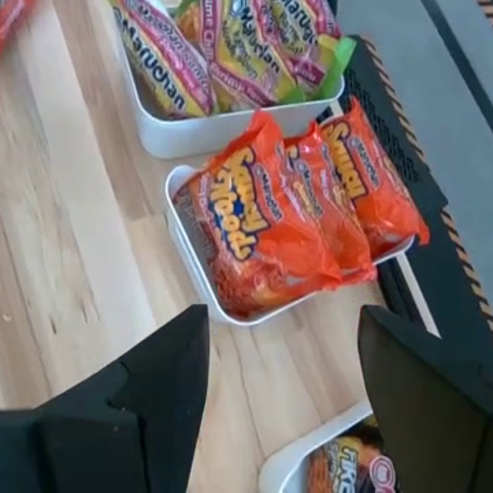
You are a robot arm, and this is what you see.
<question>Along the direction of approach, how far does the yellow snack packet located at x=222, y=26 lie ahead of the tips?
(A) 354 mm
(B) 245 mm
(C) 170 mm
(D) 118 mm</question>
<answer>(A) 354 mm</answer>
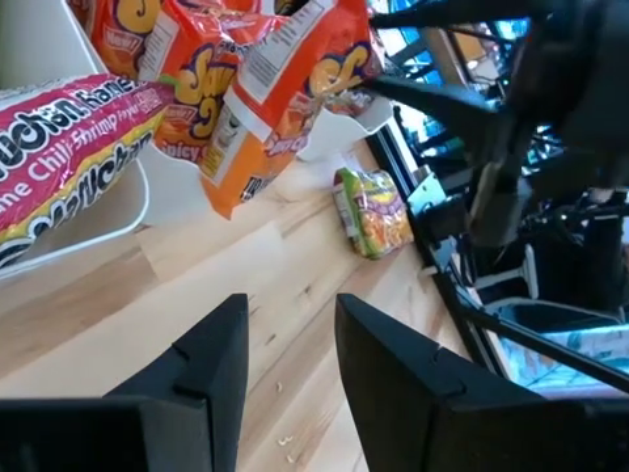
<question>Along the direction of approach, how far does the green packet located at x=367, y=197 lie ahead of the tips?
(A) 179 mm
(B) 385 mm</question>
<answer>(B) 385 mm</answer>
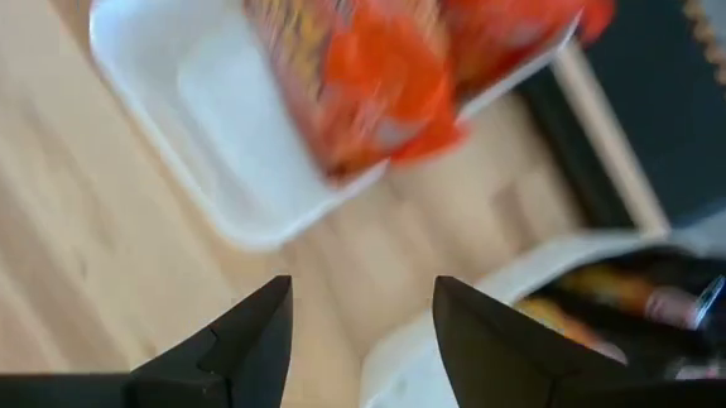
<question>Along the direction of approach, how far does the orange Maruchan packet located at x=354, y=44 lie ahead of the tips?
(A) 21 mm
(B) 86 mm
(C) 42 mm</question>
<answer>(B) 86 mm</answer>
